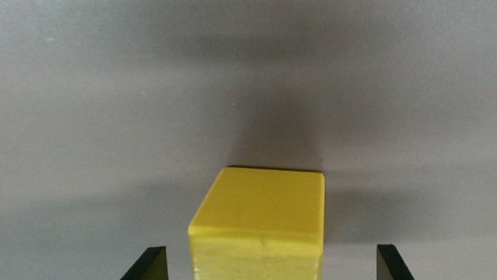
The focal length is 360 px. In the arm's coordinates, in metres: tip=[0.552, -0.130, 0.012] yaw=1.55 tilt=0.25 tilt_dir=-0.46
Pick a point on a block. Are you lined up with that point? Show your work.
Block: pixel (260, 263)
Where the gripper would land: (272, 251)
Offset right in the picture ~ 0.000 m
Offset up in the picture ~ 0.017 m (measured parallel to the ground, though from here the point appears below the landing spot)
Picture right, in the arm's axes = (cos(yaw), sin(yaw)) = (cos(1.55), sin(1.55)) = (0.021, 1.000)
Picture up, in the arm's axes = (-sin(yaw), cos(yaw)) = (-1.000, 0.021)
Move = offset right * picture right + offset up * picture up = 0.000 * (0.021, 1.000) + 0.017 * (-1.000, 0.021) = (-0.017, 0.000) m
New position = tip + move = (0.552, -0.130) + (-0.017, 0.000) = (0.535, -0.130) m
Distance to move = sqrt((-0.017)**2 + 0.000**2) = 0.017 m
Lined up (within 0.02 m)? 0.017 < 0.02, so yes
